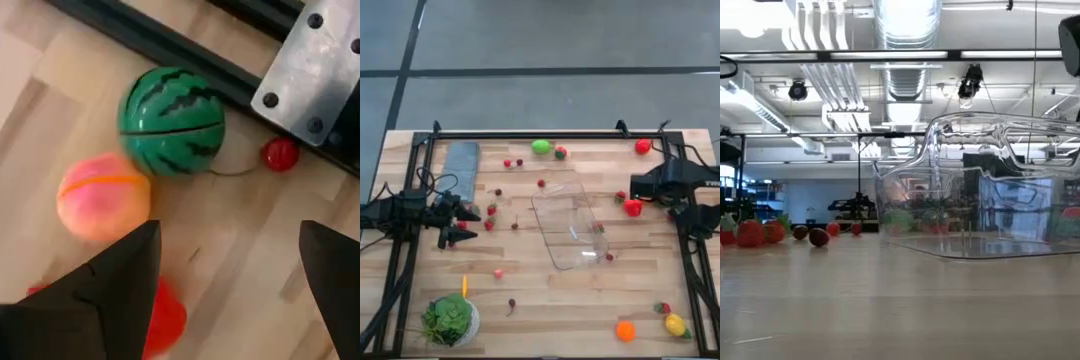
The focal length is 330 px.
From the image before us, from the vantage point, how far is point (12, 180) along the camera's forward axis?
0.232 meters

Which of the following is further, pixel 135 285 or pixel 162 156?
pixel 162 156

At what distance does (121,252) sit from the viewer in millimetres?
82

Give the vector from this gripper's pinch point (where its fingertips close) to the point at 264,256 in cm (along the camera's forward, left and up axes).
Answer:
(10.9, -3.7, -3.4)

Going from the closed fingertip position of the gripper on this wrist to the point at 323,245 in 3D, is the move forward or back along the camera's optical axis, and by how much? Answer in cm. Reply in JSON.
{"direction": "back", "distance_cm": 2.1}

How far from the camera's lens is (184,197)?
221 mm

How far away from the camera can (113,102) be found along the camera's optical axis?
22.5 centimetres

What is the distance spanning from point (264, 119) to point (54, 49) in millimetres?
149

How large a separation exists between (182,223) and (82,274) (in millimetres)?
154

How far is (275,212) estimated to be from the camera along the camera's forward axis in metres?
0.215

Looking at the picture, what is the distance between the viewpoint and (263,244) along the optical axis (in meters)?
0.216

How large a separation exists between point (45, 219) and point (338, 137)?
0.197m

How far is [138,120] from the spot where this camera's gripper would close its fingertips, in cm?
8.5

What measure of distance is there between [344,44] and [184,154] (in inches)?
4.67

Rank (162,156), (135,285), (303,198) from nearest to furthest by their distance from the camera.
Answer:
(135,285) → (162,156) → (303,198)

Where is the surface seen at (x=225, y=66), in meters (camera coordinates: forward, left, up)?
(0.197, -0.028, 0.069)

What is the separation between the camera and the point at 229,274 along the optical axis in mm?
219

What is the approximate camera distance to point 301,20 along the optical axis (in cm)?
18.8

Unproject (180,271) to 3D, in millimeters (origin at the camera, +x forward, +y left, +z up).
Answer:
(222, -1, -62)

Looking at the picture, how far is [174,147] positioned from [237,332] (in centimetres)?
13.8

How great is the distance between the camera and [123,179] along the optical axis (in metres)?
0.188

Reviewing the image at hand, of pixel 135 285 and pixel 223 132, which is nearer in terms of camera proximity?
pixel 135 285

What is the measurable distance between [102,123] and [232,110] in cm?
8.8

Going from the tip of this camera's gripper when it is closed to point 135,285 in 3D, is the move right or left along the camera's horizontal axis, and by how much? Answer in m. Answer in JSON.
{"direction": "left", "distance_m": 0.030}

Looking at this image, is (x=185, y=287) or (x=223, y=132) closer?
(x=223, y=132)

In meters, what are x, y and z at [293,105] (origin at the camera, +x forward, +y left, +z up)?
(0.188, -0.067, 0.044)

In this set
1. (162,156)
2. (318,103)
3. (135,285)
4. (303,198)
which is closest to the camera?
(135,285)
